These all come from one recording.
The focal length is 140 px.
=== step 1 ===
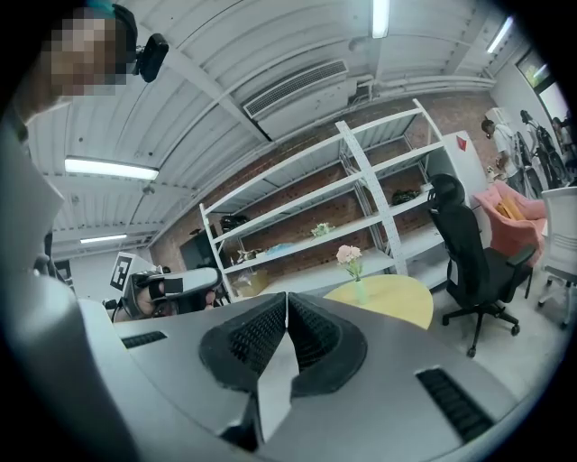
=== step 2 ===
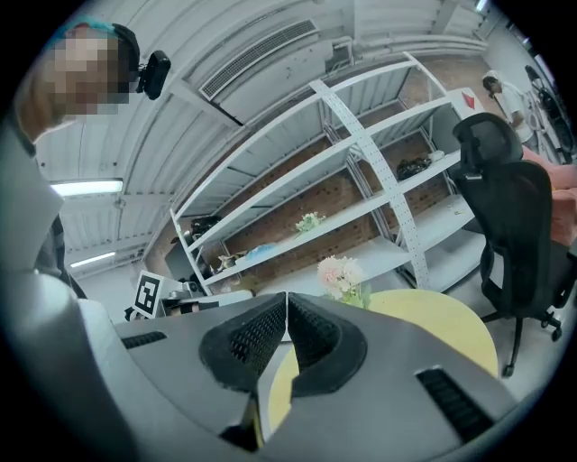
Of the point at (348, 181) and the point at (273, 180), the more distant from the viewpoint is the point at (273, 180).
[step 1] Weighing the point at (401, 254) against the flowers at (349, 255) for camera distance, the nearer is the flowers at (349, 255).
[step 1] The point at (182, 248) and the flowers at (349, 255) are 9 ft apart.
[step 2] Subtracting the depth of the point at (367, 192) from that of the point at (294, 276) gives 1 ft.
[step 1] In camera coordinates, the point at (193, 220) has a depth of 9 ft.
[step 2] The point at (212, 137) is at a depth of 6 ft.
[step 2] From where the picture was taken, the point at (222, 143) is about 5 ft away.
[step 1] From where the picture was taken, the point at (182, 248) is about 7 ft away.
